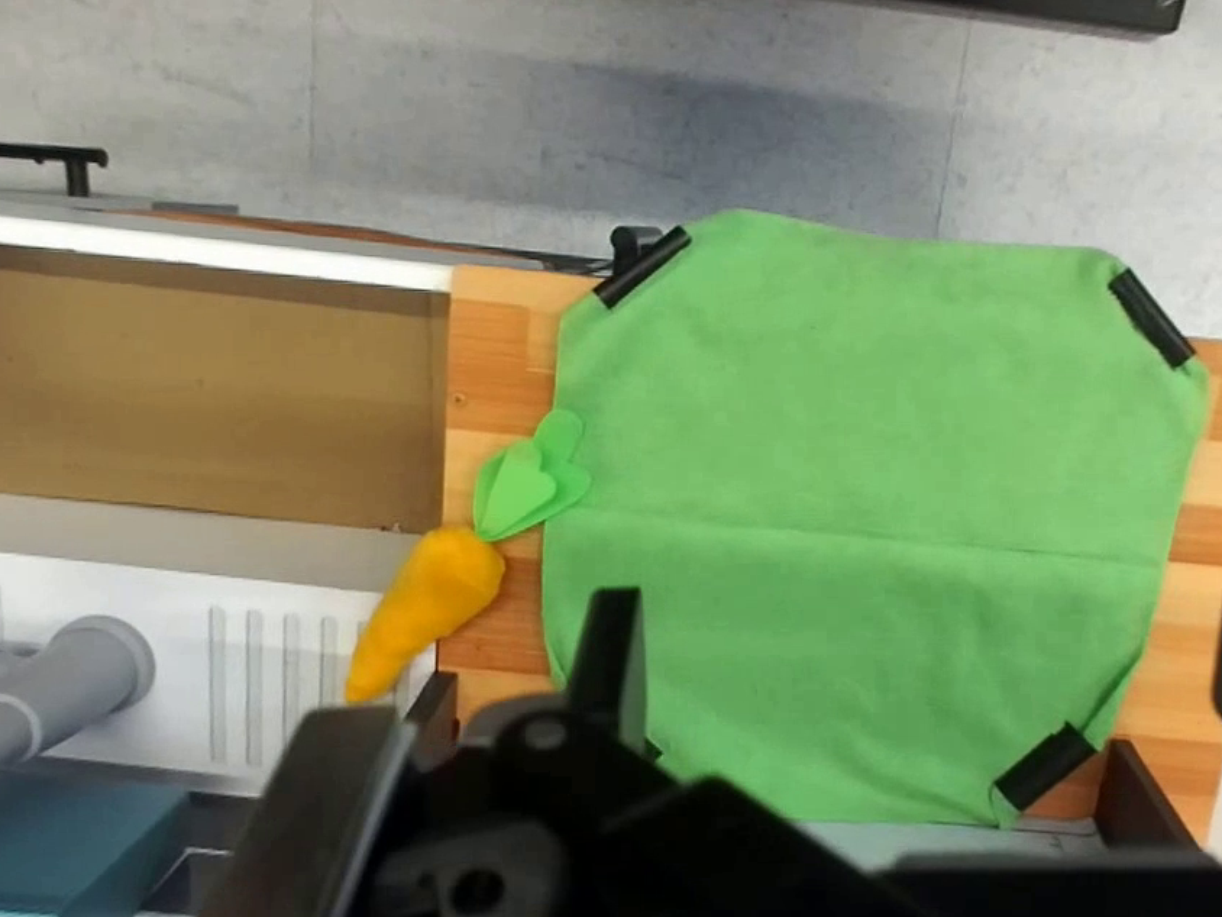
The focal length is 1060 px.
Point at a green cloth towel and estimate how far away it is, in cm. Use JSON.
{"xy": [889, 415], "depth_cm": 49.9}
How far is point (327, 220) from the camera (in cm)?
104.3
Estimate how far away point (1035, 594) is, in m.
0.510
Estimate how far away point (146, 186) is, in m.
1.041
